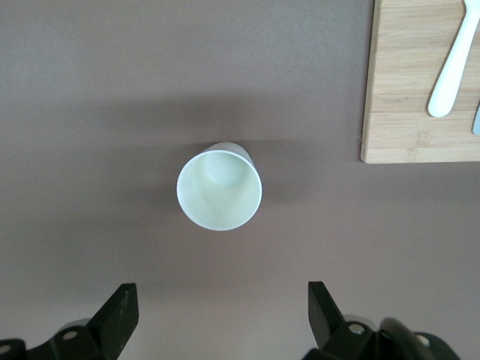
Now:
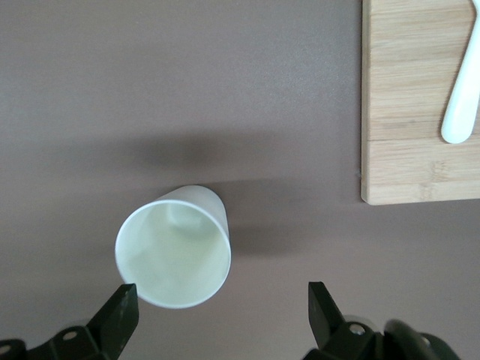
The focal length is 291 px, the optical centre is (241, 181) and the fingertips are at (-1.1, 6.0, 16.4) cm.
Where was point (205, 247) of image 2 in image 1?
[238, 190]
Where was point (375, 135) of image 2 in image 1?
[375, 107]
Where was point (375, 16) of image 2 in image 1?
[384, 9]
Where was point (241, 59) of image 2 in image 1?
[271, 40]
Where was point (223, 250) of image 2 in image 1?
[254, 192]
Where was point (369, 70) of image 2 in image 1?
[375, 54]
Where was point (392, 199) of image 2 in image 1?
[385, 159]
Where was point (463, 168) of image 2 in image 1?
[442, 137]
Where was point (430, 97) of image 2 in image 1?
[422, 79]
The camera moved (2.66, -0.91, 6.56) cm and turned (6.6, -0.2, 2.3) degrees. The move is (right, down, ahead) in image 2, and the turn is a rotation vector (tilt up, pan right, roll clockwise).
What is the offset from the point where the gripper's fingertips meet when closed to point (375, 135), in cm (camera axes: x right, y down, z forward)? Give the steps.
In image 1: (375, 107)
Lens distortion: small
Without the rotation = (375, 107) rotated by (-6.6, 0.2, -2.3) degrees = (371, 137)
Shift in x = 371 − 375 = -4 px, too small to triangulate
Depth by eye ≈ 23.2 cm
Right of the camera = (x − centre x) × depth / focal length = (375 − 241) × 23.2 / 291 = 10.7 cm
Down from the camera = (y − centre y) × depth / focal length = (135 − 181) × 23.2 / 291 = -3.7 cm
From the fingertips = (right, down, depth) − fingertips = (10.7, -3.7, 23.2) − (-1.1, 6.0, 16.4) = (11.8, -9.7, 6.8) cm
Between the fingers? no
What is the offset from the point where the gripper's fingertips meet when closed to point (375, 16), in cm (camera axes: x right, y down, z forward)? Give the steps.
In image 1: (384, 9)
Lens distortion: small
Without the rotation = (384, 9) rotated by (-6.6, 0.2, -2.3) degrees = (371, 46)
Shift in y = 46 − 16 = 30 px
Pixels from centre = 46 − 181 = -135 px
Depth = (focal length × move down − pixels from centre × move ahead) / shift = (291 × (-0.91) − (-135) × 6.56) / 30 = (-264.81 − (-885.6)) / 30 = 620.79 / 30 = 20.7 cm
Right of the camera ≈ 9.6 cm
Down from the camera ≈ -11.9 cm
From the fingertips = (right, down, depth) − fingertips = (9.6, -11.9, 20.7) − (-1.1, 6.0, 16.4) = (10.7, -17.9, 4.3) cm
Between the fingers? no
